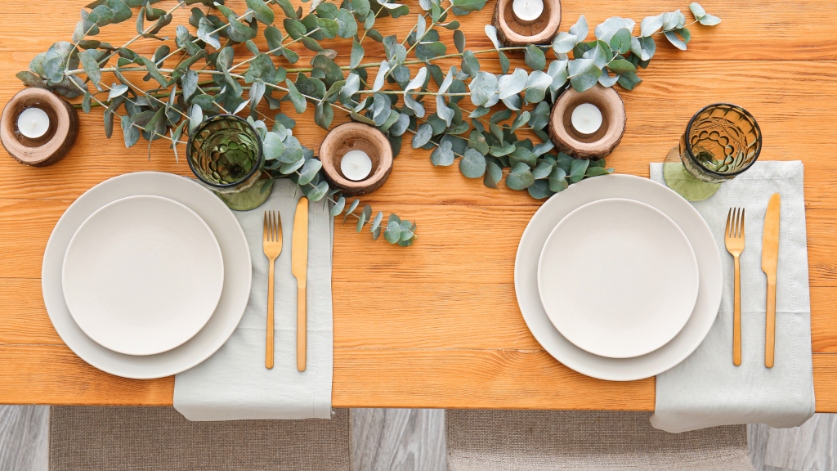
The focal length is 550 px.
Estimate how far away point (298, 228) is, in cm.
70.1
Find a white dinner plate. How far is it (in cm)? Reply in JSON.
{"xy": [660, 204], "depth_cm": 71.1}
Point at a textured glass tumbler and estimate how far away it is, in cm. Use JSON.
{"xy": [712, 150], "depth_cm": 73.0}
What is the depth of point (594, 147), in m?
0.690
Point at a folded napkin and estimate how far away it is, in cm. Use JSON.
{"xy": [711, 361], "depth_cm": 69.8}
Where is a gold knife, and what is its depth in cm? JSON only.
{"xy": [770, 271], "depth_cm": 70.3}
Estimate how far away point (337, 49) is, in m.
0.738
